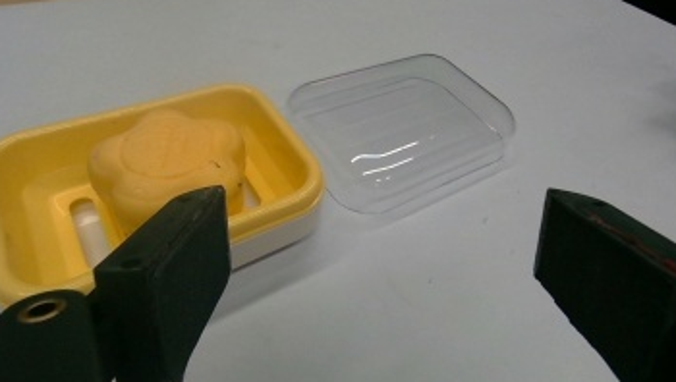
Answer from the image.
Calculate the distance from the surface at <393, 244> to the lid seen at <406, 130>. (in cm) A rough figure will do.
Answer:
~9 cm
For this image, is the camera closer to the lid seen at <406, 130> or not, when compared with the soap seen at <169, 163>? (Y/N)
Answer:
N
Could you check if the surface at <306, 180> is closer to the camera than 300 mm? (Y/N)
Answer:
Y
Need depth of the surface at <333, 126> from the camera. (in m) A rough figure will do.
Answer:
~0.27 m
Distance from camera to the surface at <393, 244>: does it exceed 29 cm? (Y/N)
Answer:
N
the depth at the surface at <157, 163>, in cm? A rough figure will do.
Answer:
~17 cm
